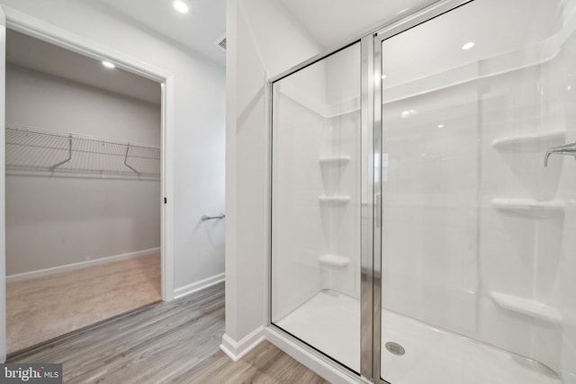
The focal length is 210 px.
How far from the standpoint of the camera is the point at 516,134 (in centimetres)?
128

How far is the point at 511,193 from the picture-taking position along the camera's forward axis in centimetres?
130

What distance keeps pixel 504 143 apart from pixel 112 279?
3901 mm

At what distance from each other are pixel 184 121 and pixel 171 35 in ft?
2.63

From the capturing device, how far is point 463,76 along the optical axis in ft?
4.74

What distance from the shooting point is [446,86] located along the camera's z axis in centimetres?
150

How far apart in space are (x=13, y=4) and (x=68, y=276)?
273cm

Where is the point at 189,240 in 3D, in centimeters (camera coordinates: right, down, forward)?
(-104, 51, 220)

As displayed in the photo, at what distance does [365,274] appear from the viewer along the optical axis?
1.16 meters

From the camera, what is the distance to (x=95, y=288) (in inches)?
89.4

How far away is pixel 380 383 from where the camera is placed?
3.57ft

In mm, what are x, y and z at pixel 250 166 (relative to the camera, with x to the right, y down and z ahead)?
(-260, -175, 1446)

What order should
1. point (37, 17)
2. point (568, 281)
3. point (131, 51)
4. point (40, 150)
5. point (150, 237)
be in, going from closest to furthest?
point (568, 281), point (37, 17), point (131, 51), point (40, 150), point (150, 237)

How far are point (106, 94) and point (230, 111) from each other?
9.81ft

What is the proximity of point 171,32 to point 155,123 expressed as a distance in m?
2.02

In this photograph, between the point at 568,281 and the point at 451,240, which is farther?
the point at 451,240

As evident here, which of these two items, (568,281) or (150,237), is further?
(150,237)

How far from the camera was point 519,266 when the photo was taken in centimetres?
129

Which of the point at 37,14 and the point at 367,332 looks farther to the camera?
the point at 37,14

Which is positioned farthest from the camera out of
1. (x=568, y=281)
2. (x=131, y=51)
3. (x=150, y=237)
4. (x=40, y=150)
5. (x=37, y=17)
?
(x=150, y=237)

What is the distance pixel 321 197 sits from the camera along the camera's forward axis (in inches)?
79.0

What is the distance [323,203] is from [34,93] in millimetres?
3714

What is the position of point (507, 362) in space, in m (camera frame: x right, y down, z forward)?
(1.32, 1.03, 1.26)
